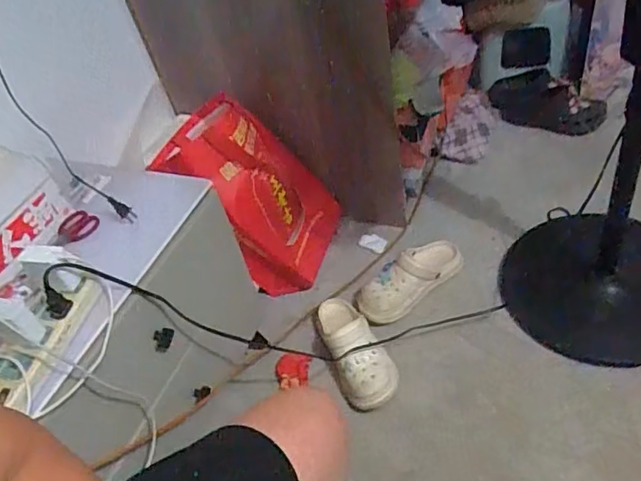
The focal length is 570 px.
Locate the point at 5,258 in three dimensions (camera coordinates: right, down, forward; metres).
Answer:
(-0.434, 0.024, 0.788)

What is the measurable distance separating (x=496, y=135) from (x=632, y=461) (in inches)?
33.51

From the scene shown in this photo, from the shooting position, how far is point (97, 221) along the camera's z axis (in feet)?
2.83

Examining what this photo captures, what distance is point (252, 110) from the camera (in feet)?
3.92

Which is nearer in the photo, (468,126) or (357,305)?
(357,305)

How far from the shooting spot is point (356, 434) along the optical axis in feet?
3.41

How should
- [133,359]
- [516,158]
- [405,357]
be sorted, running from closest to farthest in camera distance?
[133,359] < [405,357] < [516,158]

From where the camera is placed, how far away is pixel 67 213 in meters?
0.86

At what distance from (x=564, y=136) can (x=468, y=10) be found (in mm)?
396

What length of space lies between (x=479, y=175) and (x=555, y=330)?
0.50m

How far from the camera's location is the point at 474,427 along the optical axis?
3.337 feet

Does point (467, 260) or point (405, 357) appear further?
point (467, 260)

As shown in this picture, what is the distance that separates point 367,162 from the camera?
125.0 cm

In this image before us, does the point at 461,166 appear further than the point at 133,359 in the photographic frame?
Yes

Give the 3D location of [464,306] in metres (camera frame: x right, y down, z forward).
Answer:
(0.294, 0.135, 1.160)

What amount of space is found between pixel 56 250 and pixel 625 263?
1.01 meters

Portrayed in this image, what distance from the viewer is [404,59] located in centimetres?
123.2

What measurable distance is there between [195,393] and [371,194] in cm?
62.2

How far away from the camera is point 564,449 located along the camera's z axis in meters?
0.96

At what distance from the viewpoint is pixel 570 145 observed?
4.627 feet

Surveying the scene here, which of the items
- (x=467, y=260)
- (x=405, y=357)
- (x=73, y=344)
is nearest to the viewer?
(x=73, y=344)

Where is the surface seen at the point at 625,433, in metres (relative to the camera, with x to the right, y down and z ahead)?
(0.516, 0.326, 0.955)

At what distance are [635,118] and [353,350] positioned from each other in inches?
24.64
